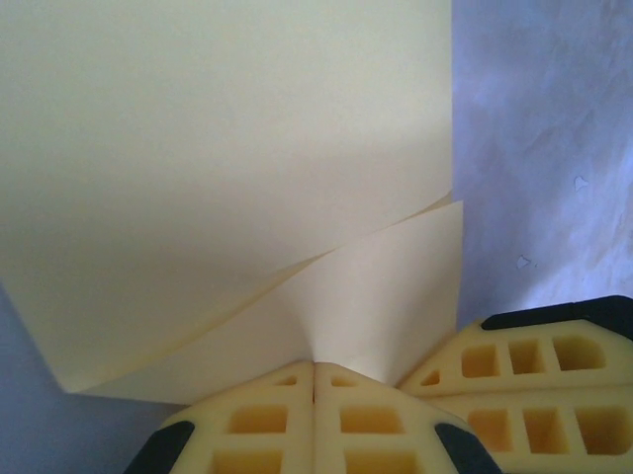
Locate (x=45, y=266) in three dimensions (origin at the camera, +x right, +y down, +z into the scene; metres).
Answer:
(-0.039, 0.004, 0.057)

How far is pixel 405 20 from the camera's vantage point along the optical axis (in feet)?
0.290

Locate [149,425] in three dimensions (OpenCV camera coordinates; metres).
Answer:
(-0.030, 0.035, 0.073)

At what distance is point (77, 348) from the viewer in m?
0.062

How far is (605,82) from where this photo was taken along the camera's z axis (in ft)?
0.537

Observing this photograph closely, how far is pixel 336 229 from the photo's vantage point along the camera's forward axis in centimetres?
8.9

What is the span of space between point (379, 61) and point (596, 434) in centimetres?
9.7

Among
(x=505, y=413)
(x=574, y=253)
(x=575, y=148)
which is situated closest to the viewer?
(x=505, y=413)

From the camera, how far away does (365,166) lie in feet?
0.297

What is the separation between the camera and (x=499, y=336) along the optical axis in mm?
112

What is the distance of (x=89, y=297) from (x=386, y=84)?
0.075 m

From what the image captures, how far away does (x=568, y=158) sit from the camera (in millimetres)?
158

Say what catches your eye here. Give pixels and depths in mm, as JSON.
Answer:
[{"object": "paper", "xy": [219, 148], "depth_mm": 69}]

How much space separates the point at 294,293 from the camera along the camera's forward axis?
0.085m

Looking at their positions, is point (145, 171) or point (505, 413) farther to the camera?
point (505, 413)

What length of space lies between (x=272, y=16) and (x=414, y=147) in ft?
0.159

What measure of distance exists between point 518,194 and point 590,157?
6.4cm

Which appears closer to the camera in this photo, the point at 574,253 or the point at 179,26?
the point at 179,26
